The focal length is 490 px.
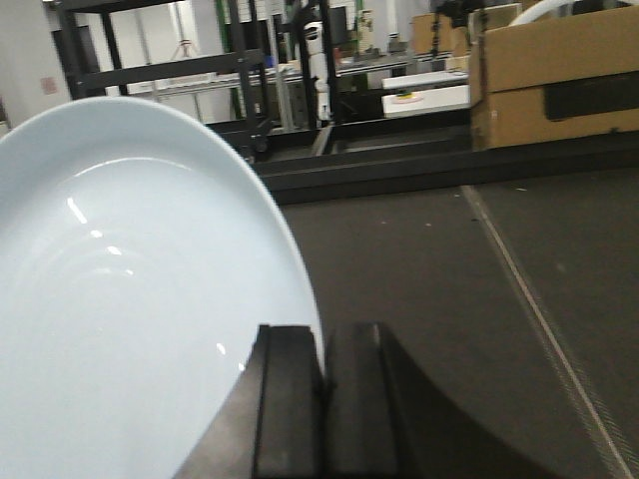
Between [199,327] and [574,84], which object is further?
[574,84]

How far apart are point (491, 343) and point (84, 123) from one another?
56.1 centimetres

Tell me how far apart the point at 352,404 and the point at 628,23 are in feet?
3.948

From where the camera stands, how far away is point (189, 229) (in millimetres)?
180

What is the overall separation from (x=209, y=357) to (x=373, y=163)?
1.049m

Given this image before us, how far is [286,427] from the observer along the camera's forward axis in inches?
3.12

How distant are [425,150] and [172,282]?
1218 mm

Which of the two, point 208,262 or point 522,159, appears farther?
point 522,159

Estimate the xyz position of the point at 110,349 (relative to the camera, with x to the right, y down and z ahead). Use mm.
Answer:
(-74, 45, 177)

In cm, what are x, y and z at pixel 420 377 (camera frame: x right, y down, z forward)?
(1.8, 2.7, 8.8)

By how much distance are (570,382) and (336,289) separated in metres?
0.354

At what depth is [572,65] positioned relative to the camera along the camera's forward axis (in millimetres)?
1049

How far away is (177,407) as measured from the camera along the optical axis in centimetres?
16.7

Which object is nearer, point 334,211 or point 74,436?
point 74,436

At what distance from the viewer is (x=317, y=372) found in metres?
0.093

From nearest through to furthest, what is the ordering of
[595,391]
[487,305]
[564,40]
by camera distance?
[595,391]
[487,305]
[564,40]

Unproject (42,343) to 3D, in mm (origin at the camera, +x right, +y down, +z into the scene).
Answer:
(-101, 44, 182)

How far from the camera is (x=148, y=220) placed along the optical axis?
18.4 cm

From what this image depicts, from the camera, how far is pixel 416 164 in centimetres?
115.7

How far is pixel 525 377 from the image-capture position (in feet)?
1.827

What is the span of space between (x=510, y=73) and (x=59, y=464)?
3.684 ft

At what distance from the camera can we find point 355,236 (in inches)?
37.96

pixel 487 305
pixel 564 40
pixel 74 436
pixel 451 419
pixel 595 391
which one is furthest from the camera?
pixel 564 40
